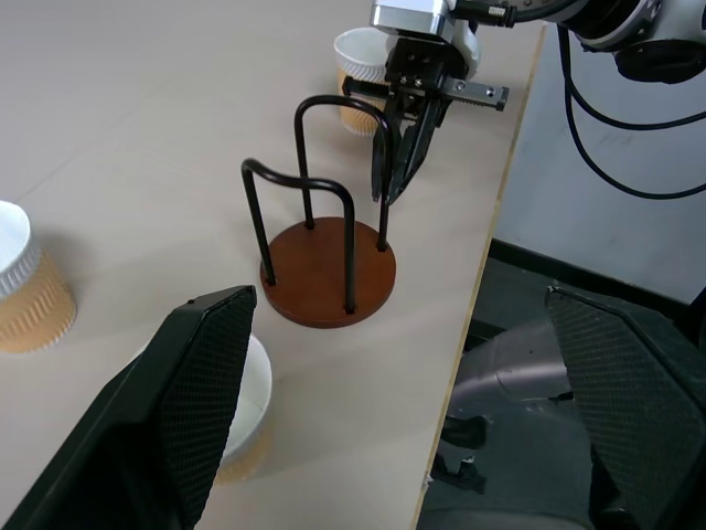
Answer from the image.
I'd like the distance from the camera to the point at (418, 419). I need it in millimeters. approximately 289 mm
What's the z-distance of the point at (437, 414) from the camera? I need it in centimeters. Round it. approximately 29 cm
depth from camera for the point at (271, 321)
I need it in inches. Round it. approximately 13 in
